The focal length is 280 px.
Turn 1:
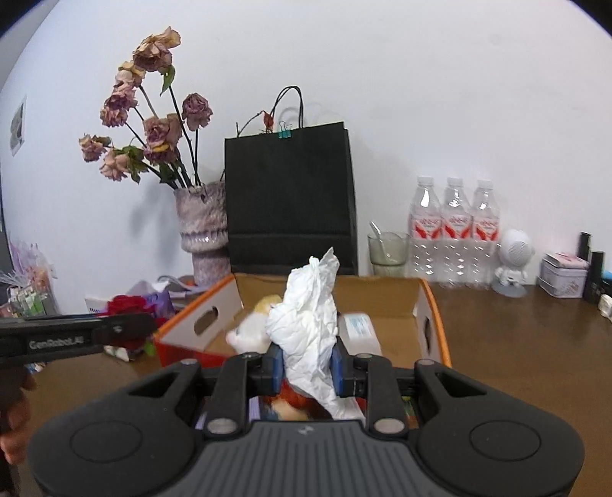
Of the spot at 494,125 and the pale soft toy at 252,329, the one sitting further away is the spot at 494,125.
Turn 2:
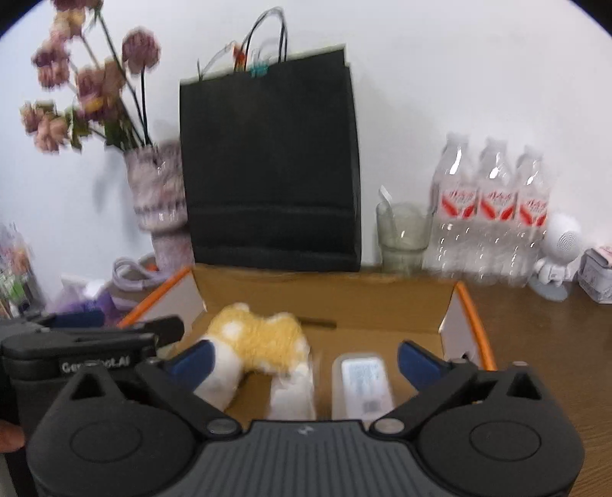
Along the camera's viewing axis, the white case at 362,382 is 0.181 meters out.
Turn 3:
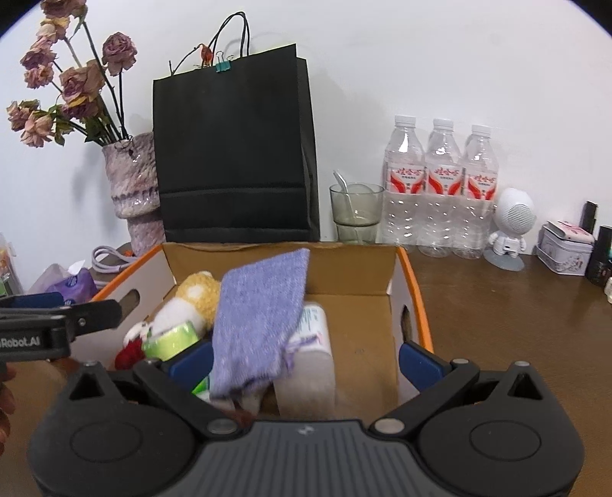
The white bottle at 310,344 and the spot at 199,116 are 0.364 meters apart.
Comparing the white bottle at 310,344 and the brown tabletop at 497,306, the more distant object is the brown tabletop.
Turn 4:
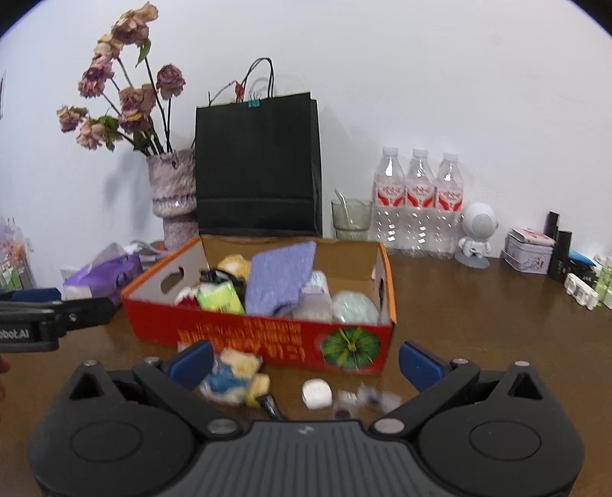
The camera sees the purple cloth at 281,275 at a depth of 0.363 meters.
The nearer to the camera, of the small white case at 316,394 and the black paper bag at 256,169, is the small white case.
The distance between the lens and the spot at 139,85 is 0.567 meters.
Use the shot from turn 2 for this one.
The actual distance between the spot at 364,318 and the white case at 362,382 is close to 0.144 meters.
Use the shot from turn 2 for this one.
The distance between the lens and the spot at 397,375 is 0.262 meters.
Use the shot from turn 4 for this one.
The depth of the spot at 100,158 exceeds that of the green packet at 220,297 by 0.351 meters.
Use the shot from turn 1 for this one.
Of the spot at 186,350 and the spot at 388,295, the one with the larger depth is the spot at 388,295.
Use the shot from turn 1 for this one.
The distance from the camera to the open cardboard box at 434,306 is 0.331 meters.
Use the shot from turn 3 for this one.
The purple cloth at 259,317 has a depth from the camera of 0.230 meters.
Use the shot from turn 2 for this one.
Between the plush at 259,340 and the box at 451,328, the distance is 0.196 meters.
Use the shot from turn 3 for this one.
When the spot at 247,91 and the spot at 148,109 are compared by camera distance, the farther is the spot at 148,109.
